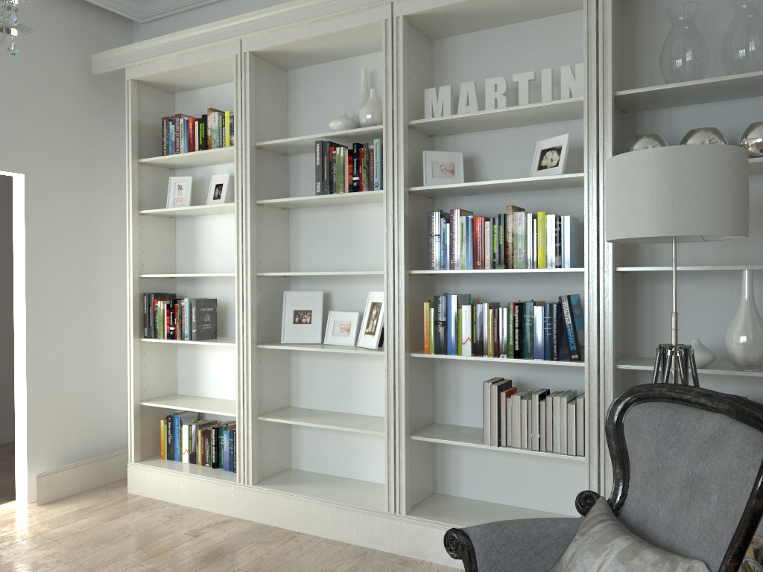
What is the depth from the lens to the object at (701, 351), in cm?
265.9
